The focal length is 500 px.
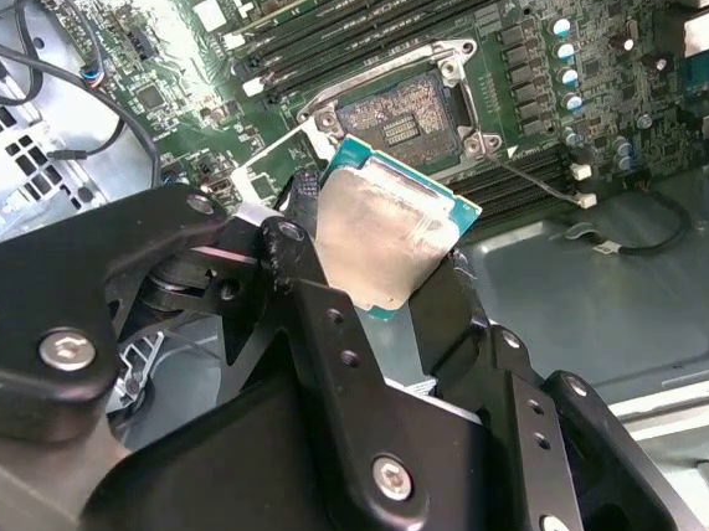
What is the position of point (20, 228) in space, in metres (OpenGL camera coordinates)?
(-0.181, 0.020, -0.260)

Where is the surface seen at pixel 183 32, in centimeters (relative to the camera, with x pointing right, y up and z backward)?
(-8.9, 12.1, -25.2)

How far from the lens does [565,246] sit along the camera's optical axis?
29.8cm

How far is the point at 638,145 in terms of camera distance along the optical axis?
29.0cm

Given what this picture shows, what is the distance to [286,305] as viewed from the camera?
0.296 ft

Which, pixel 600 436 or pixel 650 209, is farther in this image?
pixel 650 209

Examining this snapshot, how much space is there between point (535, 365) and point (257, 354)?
181 mm

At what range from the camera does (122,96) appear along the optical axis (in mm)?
270

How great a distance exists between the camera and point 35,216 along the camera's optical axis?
0.27 metres

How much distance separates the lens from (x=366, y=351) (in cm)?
8.4

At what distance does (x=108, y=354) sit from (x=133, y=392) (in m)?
0.27

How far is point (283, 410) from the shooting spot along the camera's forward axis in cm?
7.2

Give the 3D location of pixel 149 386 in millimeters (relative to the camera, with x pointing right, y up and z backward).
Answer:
(-144, -85, -340)

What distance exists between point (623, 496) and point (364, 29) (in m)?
0.23

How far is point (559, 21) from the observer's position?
0.24 metres

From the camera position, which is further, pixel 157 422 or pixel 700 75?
pixel 157 422

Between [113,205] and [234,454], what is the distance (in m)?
0.05

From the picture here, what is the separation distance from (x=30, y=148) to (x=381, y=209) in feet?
0.84

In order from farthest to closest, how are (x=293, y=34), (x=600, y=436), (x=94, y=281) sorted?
(x=293, y=34), (x=600, y=436), (x=94, y=281)

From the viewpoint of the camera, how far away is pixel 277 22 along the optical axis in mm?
246

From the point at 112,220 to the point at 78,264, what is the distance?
0.050ft

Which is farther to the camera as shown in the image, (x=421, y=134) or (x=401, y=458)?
(x=421, y=134)

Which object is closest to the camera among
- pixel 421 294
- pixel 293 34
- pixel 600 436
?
pixel 600 436
